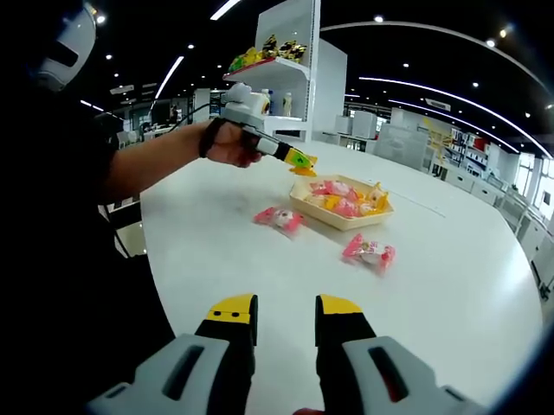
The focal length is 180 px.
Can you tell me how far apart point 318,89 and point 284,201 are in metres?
2.935

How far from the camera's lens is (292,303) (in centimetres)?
16.8

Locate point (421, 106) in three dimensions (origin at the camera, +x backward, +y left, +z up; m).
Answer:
(-4.180, -4.716, 3.503)

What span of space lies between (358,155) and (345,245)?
853 millimetres

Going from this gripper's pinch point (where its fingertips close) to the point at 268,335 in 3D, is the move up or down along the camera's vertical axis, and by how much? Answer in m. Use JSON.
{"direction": "down", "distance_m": 0.057}

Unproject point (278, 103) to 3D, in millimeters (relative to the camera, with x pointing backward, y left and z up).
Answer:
(-1158, 45, 759)

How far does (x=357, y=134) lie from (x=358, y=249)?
2580 mm

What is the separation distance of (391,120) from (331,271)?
6.864 meters

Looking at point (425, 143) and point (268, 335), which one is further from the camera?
point (425, 143)

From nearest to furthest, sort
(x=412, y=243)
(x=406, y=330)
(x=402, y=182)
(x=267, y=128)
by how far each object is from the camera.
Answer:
(x=406, y=330) < (x=412, y=243) < (x=402, y=182) < (x=267, y=128)

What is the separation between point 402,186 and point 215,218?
1.905 ft

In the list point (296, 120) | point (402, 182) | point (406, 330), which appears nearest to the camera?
point (406, 330)

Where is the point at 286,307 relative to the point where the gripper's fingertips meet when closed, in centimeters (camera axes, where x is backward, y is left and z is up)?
(-3.5, 1.0, -4.3)

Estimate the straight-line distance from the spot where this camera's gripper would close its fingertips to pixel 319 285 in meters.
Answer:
0.075

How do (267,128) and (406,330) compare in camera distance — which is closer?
(406,330)

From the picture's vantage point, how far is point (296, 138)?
4.268ft

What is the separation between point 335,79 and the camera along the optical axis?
2.679 metres

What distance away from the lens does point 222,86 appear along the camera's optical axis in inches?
212.33

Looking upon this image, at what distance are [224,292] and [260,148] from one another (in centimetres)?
21.5

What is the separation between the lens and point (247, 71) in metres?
0.978

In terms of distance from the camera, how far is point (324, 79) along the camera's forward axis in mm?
2492

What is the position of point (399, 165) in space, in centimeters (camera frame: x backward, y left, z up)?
(-87.3, -65.5, 24.6)

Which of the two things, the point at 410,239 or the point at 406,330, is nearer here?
the point at 406,330

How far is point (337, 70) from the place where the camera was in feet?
8.584

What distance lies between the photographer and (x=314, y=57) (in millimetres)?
904

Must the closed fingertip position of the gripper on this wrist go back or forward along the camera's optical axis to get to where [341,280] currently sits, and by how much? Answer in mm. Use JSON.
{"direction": "forward", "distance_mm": 68}

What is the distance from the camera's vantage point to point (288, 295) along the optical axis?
176 millimetres
